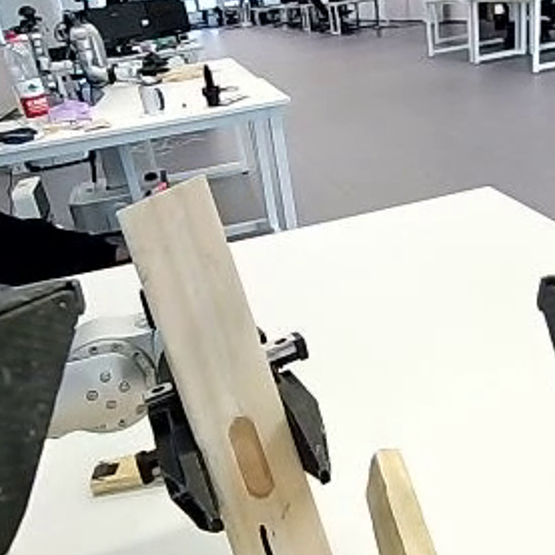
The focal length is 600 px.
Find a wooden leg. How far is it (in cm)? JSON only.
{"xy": [175, 231], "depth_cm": 24.4}
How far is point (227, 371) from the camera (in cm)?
24.7
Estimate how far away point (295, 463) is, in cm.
25.5
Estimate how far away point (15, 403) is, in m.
0.078
